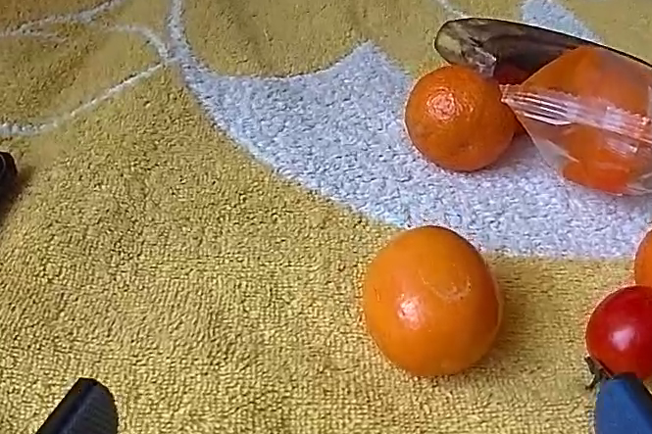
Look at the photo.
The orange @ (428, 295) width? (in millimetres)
35 mm.
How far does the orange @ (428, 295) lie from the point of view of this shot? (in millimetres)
149 mm.
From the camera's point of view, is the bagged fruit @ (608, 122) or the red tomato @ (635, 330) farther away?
The bagged fruit.
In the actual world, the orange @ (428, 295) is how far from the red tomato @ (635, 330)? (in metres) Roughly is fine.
0.06 m.
